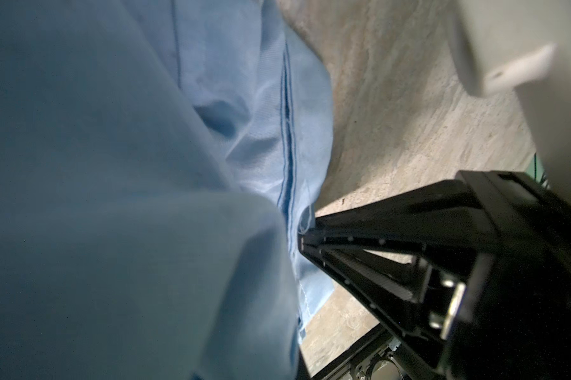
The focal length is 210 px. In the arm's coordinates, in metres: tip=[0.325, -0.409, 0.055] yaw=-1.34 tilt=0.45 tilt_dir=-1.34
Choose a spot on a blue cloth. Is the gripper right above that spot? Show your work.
Blue cloth: pixel (200, 82)
Going straight down, the gripper lands at: (231, 254)
Gap right in the image ≈ -0.008 m
Gap up in the image ≈ 0.086 m
Image right, in the arm's axes = (cos(yaw), sin(yaw)) = (cos(-1.34), sin(-1.34)) = (0.229, -0.973)
Image up, in the arm's axes = (-sin(yaw), cos(yaw)) = (0.973, 0.229)
Move = gap right * image right + gap up * image up = -0.008 * (0.229, -0.973) + 0.086 * (0.973, 0.229) = (0.082, 0.027) m
Goal = tip + move = (0.325, -0.409) + (0.082, 0.027) = (0.407, -0.382) m
Distance to move = sqrt(0.082^2 + 0.027^2) = 0.086 m
Lined up (within 0.02 m)? 0.086 >= 0.02, so no
